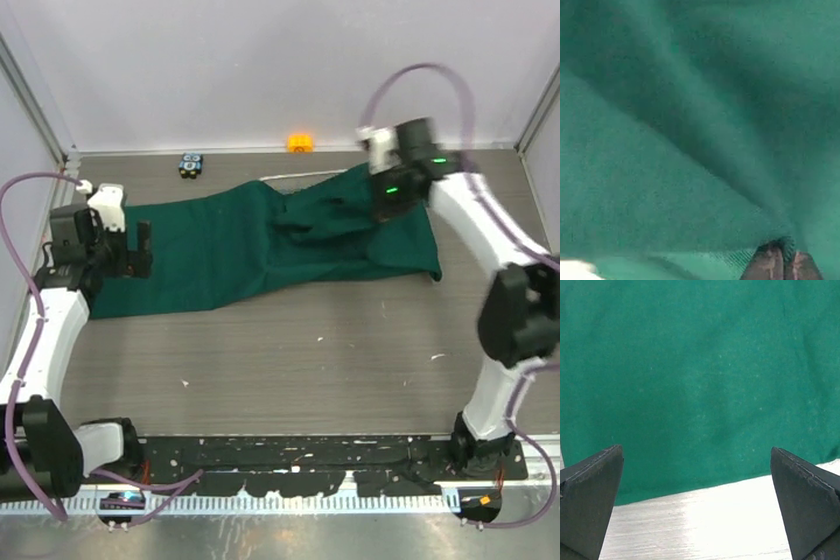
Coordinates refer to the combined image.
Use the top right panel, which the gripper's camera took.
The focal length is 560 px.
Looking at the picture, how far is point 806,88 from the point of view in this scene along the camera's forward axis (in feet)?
0.94

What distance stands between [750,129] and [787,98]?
25 millimetres

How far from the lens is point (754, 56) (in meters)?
0.29

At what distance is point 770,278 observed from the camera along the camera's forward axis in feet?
0.38

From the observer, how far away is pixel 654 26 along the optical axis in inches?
11.47

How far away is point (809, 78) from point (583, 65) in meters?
0.11

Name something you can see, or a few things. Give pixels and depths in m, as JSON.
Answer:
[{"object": "cloth", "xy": [798, 74], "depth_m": 0.288}]

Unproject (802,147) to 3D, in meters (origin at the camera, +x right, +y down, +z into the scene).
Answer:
(0.054, 0.004, 0.291)

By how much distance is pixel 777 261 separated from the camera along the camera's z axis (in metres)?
0.13

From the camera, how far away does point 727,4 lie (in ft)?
0.96

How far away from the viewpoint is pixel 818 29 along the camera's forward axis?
0.931 feet

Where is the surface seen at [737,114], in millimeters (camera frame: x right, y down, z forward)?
(20, -13, 292)

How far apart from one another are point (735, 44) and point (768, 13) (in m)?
0.02

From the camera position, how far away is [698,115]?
28.4 centimetres
